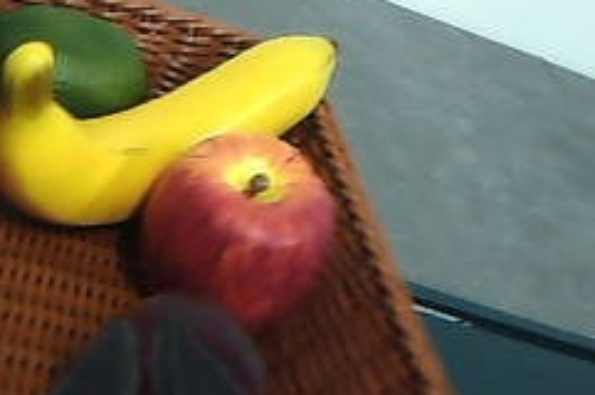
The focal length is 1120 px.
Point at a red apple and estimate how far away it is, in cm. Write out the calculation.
Pixel: (240, 223)
Edge pixels: (151, 189), (330, 259)
Span in the image = sqrt((330 - 151)**2 + (259 - 189)**2) = 192 px
Actual span ~ 7.0 cm
Depth = focal length * actual span / span in the image = 1120 * 7.0 / 192 = 40.8 cm
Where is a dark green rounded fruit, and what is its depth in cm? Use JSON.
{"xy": [72, 55], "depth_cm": 45.9}
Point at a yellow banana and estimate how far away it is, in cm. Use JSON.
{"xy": [154, 139], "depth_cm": 43.9}
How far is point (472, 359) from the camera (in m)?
0.510
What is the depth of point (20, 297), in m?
0.402
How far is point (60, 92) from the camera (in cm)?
45.2
